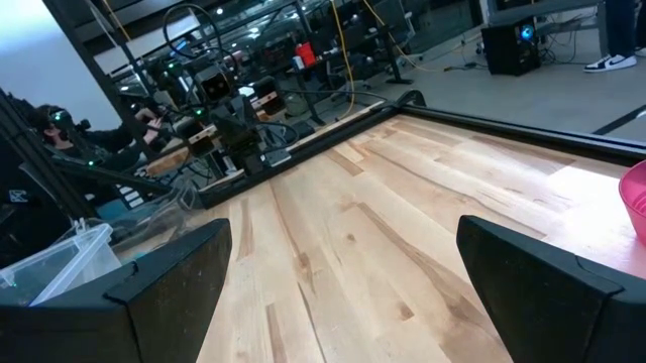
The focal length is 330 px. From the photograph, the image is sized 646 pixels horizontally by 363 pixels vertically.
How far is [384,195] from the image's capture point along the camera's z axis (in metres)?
0.50

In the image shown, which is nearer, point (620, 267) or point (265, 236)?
point (620, 267)

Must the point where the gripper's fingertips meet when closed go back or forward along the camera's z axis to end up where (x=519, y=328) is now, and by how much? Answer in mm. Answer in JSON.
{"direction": "back", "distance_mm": 29}

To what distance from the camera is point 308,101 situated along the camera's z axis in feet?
16.99

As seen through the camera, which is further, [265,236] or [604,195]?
[265,236]

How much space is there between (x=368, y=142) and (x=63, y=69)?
2713 mm

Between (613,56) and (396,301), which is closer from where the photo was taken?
(396,301)

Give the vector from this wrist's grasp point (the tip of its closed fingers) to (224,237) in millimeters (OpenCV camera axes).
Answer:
(-39, -2, -10)

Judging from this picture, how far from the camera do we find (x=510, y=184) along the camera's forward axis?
404mm

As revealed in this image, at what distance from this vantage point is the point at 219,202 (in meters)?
0.76

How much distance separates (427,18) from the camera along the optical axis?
5.68m

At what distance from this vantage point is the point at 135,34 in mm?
4729

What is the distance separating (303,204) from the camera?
57.9cm

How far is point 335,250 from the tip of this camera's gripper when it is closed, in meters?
0.32

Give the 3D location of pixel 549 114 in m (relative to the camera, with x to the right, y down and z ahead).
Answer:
(1.714, -0.506, 2.431)

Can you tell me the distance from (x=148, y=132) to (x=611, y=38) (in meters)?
3.66

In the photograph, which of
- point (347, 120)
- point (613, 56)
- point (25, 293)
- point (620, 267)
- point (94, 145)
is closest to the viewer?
point (620, 267)

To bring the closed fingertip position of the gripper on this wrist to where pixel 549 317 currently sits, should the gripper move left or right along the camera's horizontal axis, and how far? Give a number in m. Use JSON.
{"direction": "right", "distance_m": 0.040}

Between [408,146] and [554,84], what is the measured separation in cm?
304.1

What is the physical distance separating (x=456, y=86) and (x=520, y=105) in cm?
123.1

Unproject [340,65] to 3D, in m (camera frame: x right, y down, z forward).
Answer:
(0.336, -1.874, 5.259)

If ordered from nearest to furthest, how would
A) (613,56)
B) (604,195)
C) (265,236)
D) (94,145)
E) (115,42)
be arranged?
1. (604,195)
2. (265,236)
3. (94,145)
4. (613,56)
5. (115,42)

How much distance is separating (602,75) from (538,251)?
352.5 centimetres

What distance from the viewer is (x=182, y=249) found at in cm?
8.1

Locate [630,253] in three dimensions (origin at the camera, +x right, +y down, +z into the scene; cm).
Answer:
(25.9, 5.9, 27.2)

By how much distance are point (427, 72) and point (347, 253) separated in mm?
5235

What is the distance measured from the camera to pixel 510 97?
3.01m
